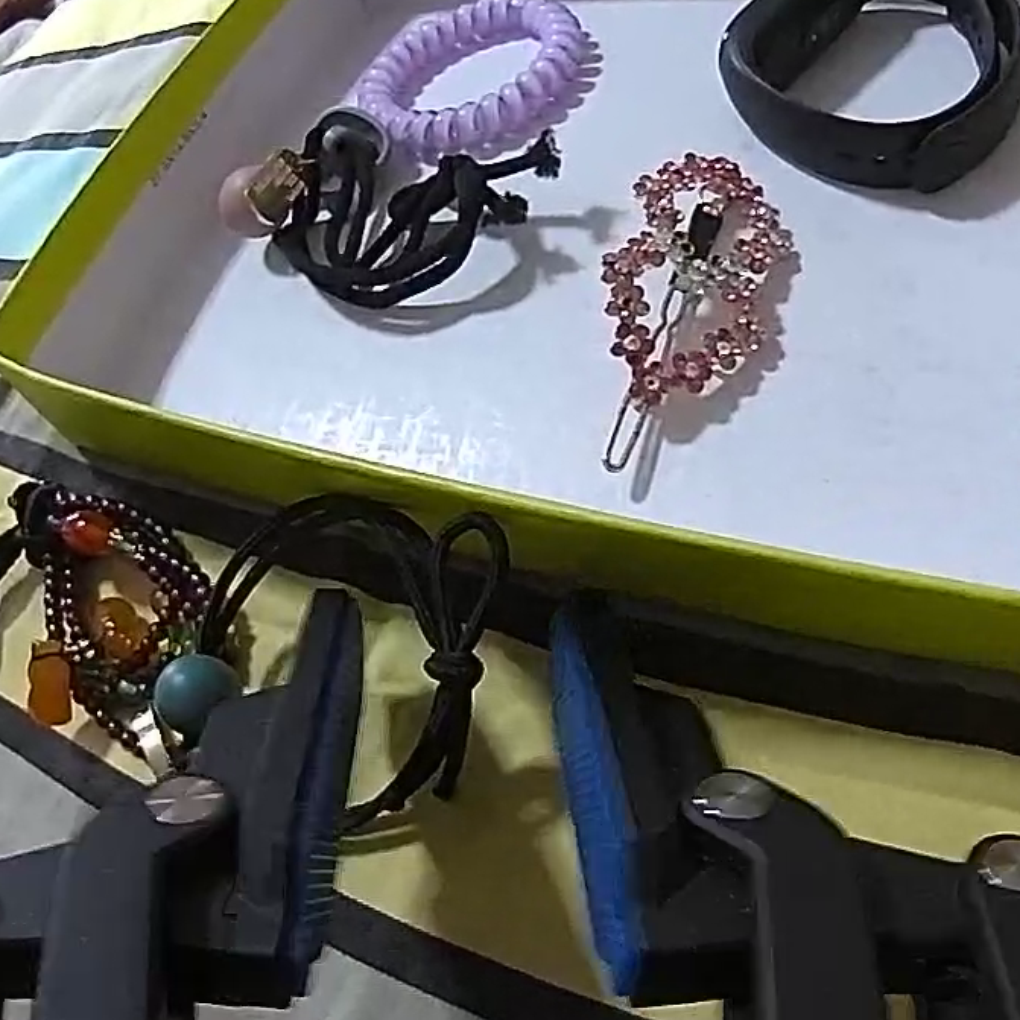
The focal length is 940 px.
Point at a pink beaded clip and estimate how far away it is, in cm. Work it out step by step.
Position in the image: (721, 254)
Edge pixels: (608, 297), (762, 340)
Size in the image = sqrt((762 - 608)^2 + (340 - 297)^2) = 160 px
True size: about 2.5 cm
Distance from the camera = focal length * true size / size in the image = 940 * 2.5 / 160 = 14.7 cm
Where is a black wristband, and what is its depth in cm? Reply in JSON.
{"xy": [779, 35], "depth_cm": 16.1}
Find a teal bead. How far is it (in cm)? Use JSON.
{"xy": [189, 672], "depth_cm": 13.0}
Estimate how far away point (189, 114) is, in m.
0.20
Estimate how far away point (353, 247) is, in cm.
17.8
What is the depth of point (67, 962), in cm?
5.7
